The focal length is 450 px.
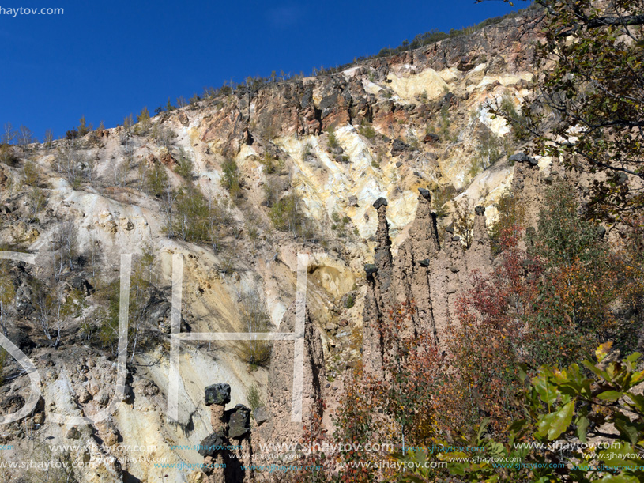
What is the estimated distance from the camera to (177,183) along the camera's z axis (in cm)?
4659

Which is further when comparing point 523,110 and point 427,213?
point 427,213

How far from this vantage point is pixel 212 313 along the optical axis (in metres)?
30.7

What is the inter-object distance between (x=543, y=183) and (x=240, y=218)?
2822cm

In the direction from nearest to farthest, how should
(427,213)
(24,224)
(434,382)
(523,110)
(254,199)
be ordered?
(523,110) → (434,382) → (427,213) → (24,224) → (254,199)

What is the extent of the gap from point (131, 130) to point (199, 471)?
47295 mm

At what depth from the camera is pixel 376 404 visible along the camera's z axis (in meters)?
10.9

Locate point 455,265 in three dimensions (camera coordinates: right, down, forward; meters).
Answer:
(6.23, 1.11, 21.27)

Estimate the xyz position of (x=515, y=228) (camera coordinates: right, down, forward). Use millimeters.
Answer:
(11540, -756, 27269)

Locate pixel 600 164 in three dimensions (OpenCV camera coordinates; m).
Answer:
(4.38, -1.21, 7.22)

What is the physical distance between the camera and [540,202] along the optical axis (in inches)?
993

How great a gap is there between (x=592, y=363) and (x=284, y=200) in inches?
1797

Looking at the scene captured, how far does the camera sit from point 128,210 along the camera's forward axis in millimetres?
37241

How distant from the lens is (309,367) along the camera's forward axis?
13.9 meters

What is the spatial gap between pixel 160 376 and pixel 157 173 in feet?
94.0

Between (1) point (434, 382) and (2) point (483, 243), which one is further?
(2) point (483, 243)

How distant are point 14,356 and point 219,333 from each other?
476 inches

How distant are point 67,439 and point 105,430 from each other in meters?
1.57

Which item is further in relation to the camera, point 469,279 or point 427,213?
point 427,213

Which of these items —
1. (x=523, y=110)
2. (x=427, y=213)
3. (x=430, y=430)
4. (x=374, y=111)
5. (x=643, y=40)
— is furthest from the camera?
(x=374, y=111)

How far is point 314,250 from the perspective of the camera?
136ft

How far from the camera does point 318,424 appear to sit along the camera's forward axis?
40.0ft

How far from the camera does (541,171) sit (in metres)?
37.1
